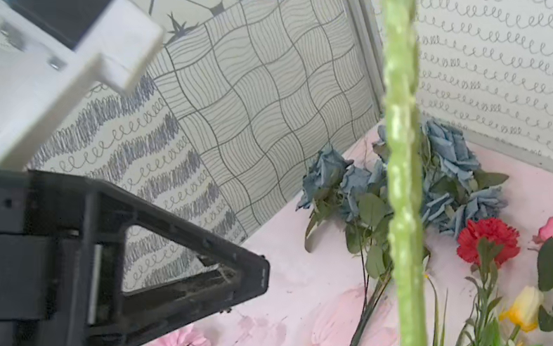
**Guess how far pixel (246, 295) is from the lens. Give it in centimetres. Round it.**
~22 cm

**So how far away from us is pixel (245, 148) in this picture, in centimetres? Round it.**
~77 cm

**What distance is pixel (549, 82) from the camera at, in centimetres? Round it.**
~56 cm

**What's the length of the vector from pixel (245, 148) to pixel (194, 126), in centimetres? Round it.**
~8 cm

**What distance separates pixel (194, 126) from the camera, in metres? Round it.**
~0.72 m

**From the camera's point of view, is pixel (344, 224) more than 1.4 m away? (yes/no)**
No

